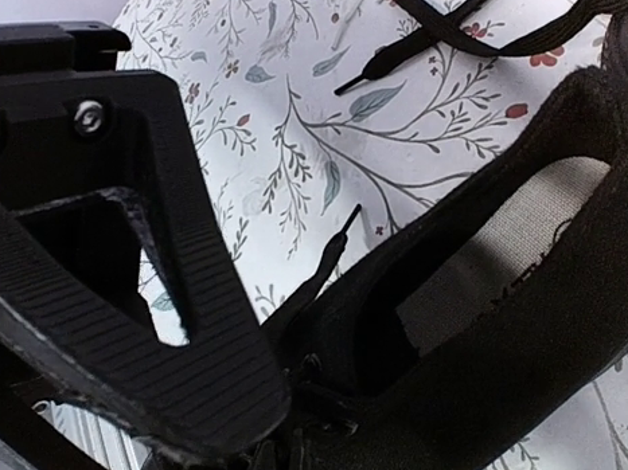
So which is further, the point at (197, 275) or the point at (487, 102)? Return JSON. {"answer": "point at (487, 102)"}
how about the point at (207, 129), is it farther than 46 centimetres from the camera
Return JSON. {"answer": false}
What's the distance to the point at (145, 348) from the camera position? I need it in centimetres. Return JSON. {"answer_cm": 5.3}
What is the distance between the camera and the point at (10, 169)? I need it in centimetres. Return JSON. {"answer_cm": 6.8}
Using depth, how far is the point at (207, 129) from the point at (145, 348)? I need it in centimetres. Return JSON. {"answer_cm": 26.7}
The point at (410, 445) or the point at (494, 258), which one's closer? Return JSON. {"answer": "point at (410, 445)"}
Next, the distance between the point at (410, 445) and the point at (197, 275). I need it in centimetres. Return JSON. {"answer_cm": 8.3}
